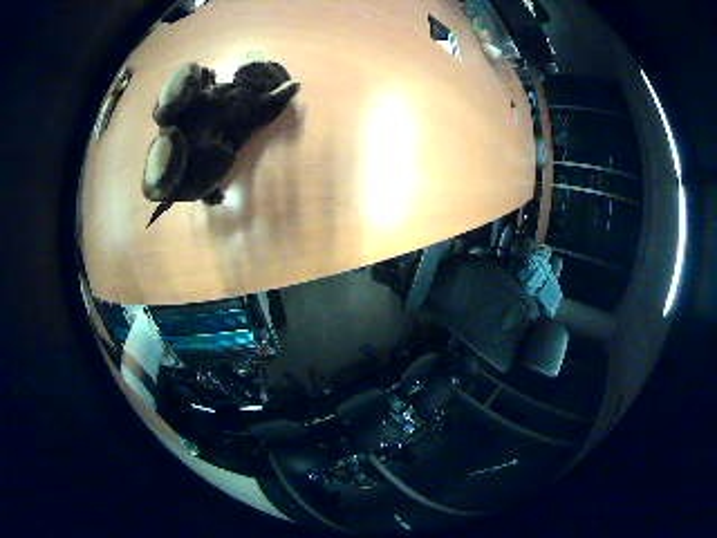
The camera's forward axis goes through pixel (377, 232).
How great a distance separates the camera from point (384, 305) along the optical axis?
157.6cm

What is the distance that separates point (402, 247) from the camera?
1.265 feet

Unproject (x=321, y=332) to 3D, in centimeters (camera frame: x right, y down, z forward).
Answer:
(-47.1, 89.1, 125.4)

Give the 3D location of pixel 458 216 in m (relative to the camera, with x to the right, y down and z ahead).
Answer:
(0.255, -0.037, 0.497)

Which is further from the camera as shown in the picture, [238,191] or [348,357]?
[348,357]

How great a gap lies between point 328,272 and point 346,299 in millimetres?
1159

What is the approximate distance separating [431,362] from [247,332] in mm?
1593

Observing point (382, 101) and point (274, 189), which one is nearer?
point (274, 189)

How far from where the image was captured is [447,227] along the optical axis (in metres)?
0.47

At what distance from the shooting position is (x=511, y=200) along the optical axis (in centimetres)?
84.8

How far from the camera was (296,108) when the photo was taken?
0.21 meters

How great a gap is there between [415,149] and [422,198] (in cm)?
11.5

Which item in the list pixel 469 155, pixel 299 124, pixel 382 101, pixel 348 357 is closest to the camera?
pixel 299 124

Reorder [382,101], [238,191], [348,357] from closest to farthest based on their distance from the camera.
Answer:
[238,191]
[382,101]
[348,357]

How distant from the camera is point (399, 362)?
1760 millimetres

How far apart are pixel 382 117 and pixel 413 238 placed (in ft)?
0.90

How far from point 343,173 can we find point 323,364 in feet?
6.03

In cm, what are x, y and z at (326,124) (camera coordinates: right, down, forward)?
(-8.2, -16.7, 23.9)

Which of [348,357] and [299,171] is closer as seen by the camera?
[299,171]

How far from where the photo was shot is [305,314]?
1157 mm

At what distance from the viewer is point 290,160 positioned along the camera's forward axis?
22.4 centimetres

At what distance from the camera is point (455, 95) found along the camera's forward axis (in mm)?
399

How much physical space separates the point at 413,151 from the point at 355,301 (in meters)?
1.33
